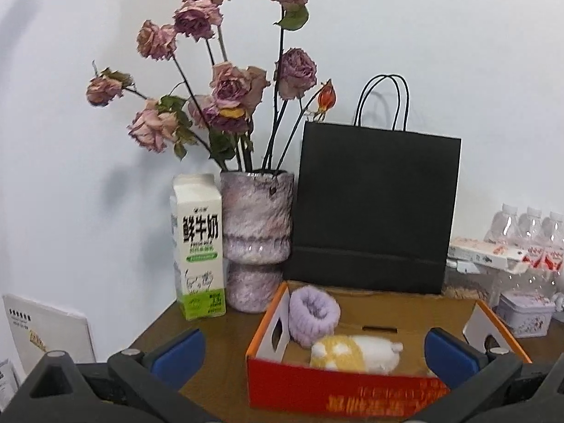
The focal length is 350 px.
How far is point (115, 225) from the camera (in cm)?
69.6
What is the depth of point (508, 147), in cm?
59.4
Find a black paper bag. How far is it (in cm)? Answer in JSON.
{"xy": [374, 206], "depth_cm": 53.7}
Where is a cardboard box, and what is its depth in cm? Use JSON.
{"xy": [282, 381], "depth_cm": 34.0}
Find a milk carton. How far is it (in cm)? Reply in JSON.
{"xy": [195, 199], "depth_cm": 50.6}
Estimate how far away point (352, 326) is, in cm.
56.4
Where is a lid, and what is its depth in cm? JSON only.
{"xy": [523, 301], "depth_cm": 54.8}
